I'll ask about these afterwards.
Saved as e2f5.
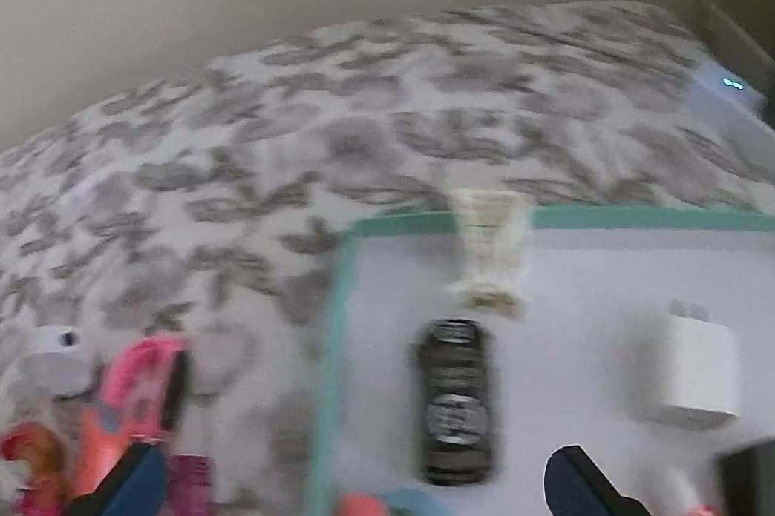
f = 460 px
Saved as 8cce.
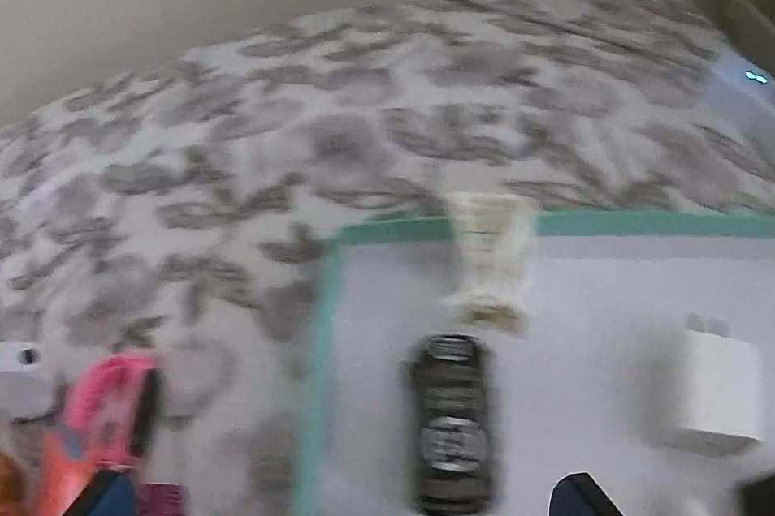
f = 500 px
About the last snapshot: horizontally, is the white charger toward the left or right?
Right
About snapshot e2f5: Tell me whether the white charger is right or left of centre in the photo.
Right
